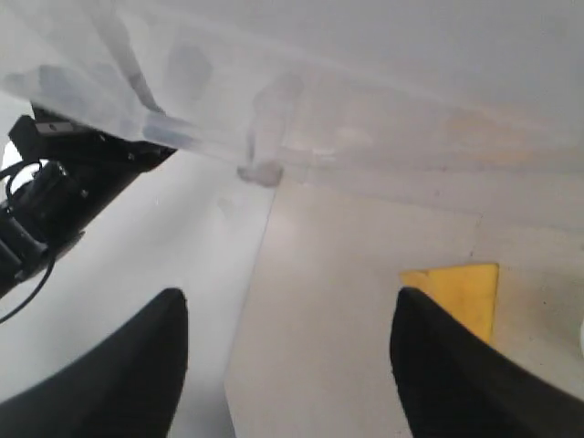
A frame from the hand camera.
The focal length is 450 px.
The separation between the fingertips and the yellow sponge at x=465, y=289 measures 7.0 inches.
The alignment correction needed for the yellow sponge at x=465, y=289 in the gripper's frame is 4.1 inches right and 2.7 inches down.
